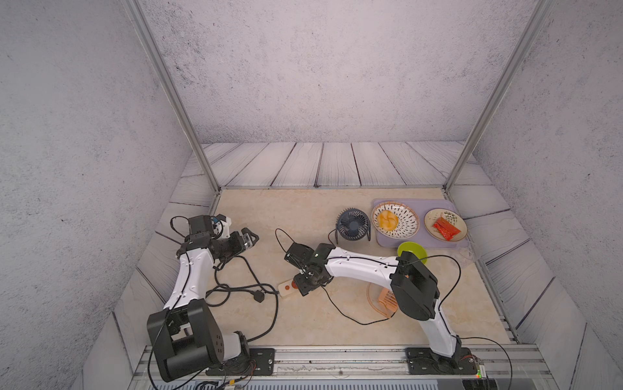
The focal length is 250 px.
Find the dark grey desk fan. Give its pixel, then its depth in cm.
(359, 217), 97.0 cm
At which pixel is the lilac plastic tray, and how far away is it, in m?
(422, 206), 1.120 m
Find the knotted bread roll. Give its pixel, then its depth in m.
(387, 220), 1.049 m
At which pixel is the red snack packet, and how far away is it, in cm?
(441, 226), 104.2 cm
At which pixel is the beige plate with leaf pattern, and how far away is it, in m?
(446, 224), 1.060 m
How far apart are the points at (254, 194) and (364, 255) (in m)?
0.791
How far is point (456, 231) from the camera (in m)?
1.031
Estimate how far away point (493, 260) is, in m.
0.961
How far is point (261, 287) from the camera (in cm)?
90.0
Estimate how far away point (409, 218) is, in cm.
108.8
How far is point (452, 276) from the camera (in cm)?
94.5
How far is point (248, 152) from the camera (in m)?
1.118
